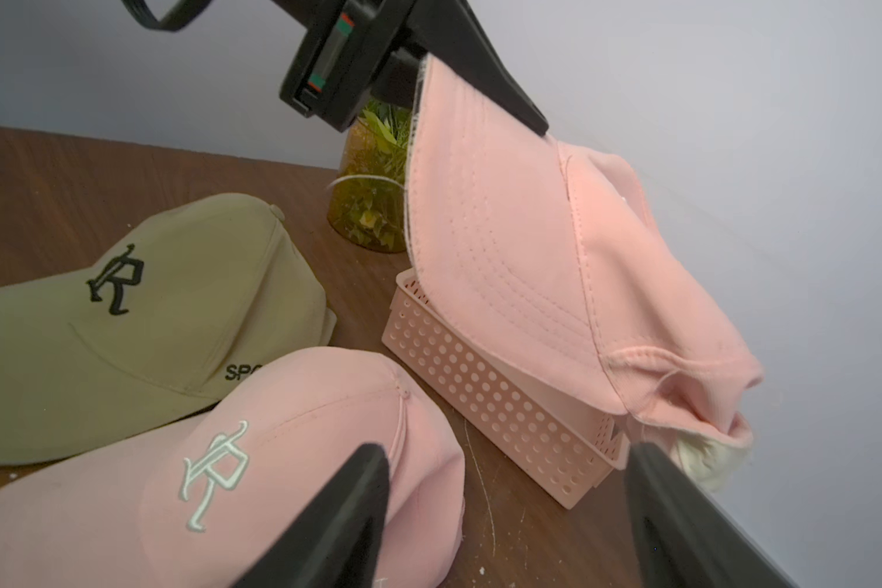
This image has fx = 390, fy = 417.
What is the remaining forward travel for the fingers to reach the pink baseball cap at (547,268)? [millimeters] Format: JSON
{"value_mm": 78}
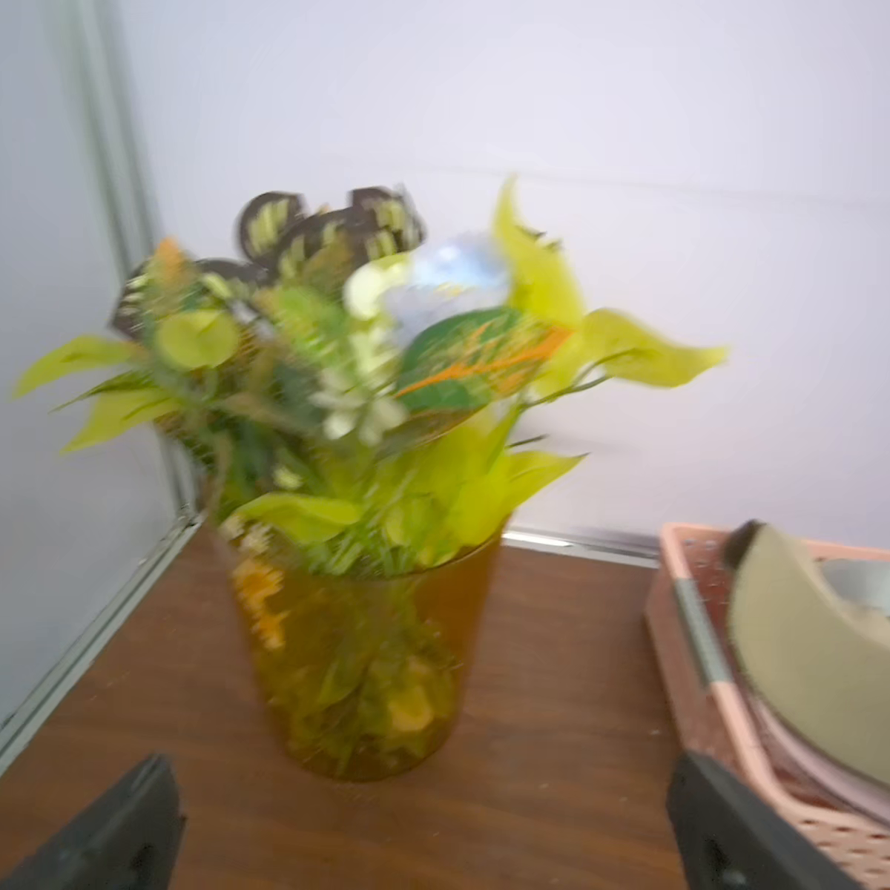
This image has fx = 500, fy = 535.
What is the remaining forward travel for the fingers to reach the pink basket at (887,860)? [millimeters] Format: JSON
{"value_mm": 74}
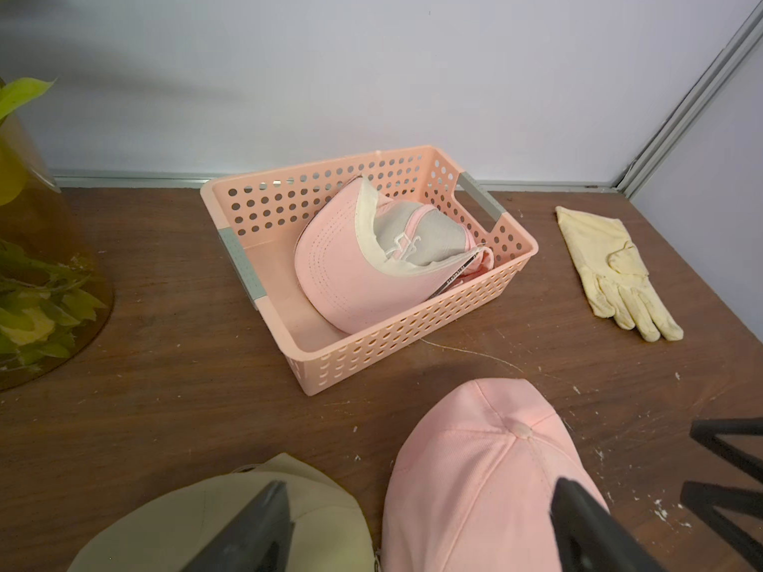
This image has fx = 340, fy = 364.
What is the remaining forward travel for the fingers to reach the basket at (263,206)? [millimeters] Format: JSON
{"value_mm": 310}
